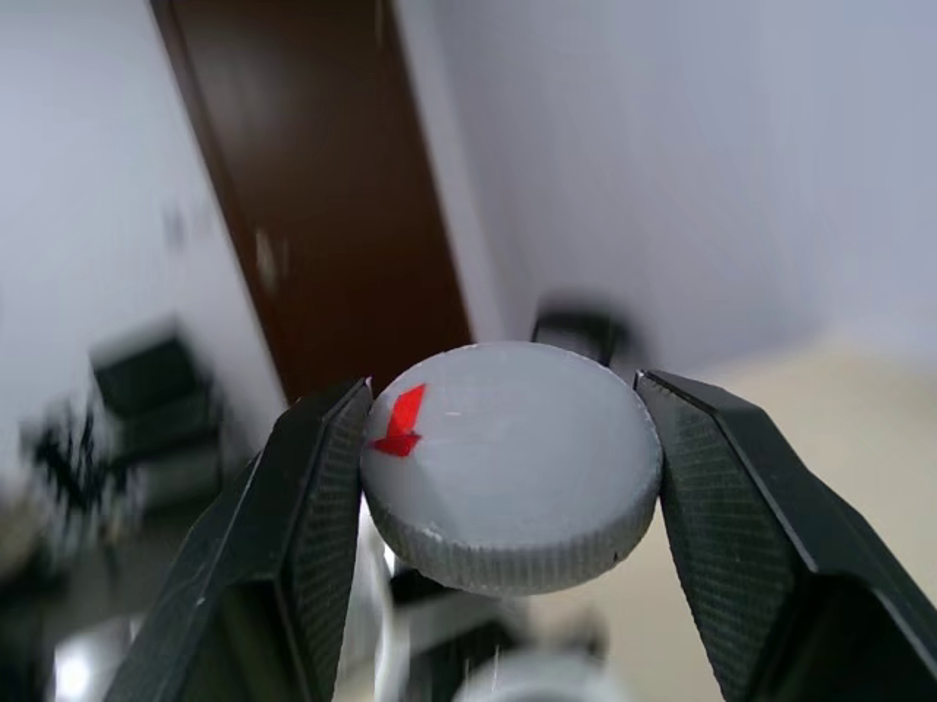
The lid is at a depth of 8.7 centimeters.
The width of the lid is 4.5 centimeters.
